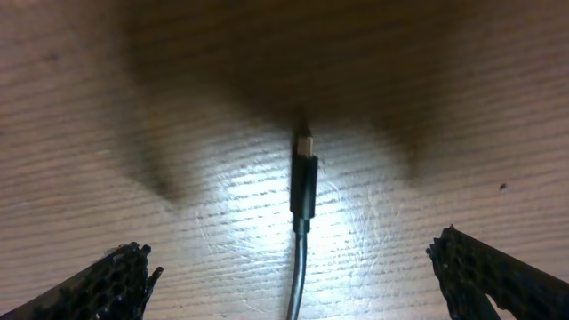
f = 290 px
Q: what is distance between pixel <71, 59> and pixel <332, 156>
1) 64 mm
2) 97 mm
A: 2) 97 mm
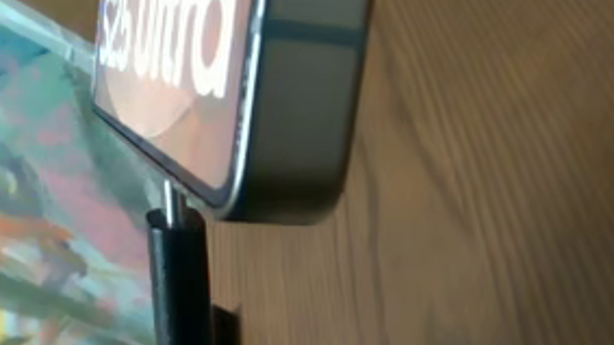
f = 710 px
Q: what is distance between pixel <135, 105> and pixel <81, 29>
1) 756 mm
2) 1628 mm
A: 1) 756 mm
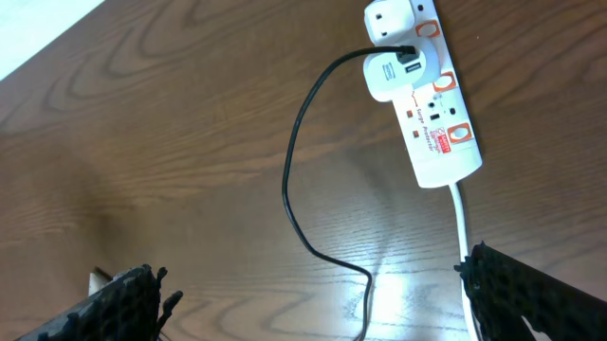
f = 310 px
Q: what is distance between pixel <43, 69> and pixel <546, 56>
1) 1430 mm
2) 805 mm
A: 2) 805 mm
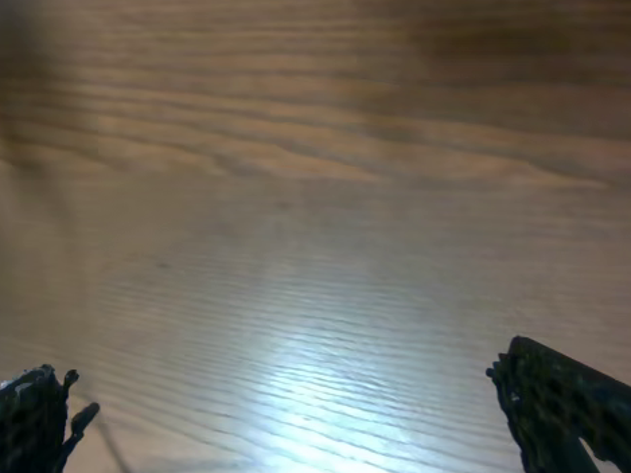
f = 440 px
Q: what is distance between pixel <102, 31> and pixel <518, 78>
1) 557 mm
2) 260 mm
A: 2) 260 mm
